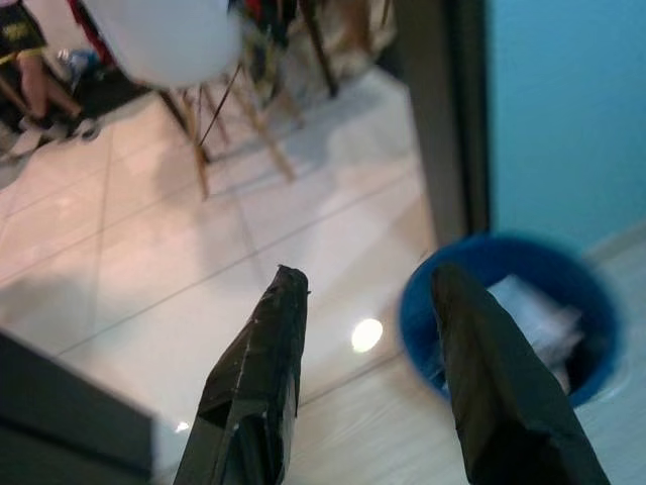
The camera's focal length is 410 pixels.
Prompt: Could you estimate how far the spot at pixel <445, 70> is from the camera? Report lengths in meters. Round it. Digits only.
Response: 0.52

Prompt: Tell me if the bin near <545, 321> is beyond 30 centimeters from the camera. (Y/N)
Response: Y

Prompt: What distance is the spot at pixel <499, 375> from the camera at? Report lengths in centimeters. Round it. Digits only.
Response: 7

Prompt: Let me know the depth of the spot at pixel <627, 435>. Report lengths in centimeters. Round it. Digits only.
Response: 65

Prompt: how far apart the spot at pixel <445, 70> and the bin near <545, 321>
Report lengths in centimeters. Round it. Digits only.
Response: 41

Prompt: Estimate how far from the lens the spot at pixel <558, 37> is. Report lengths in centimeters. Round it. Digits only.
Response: 48

